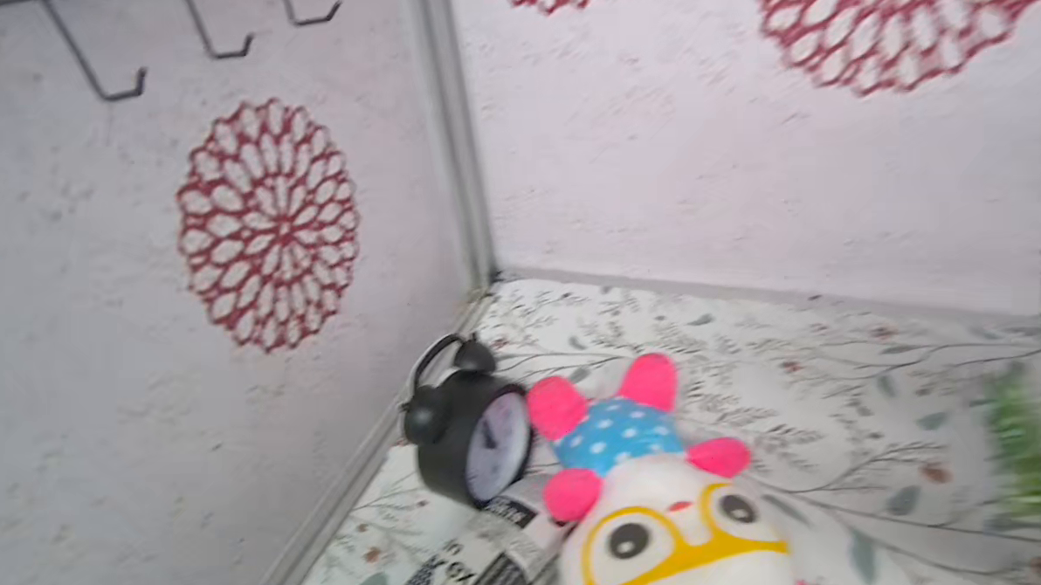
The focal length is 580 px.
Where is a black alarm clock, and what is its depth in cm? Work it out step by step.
Location: (466, 428)
Opposite edges: (417, 462), (510, 381)
Span in the image = √((510 - 417)² + (462 - 381)²) = 123 px
Actual span ≈ 7.9 cm
Distance from the camera = focal length × actual span / span in the image = 580 × 7.9 / 123 = 37.3 cm
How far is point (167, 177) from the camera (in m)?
0.344
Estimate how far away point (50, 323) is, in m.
0.302
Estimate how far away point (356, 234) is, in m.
0.495
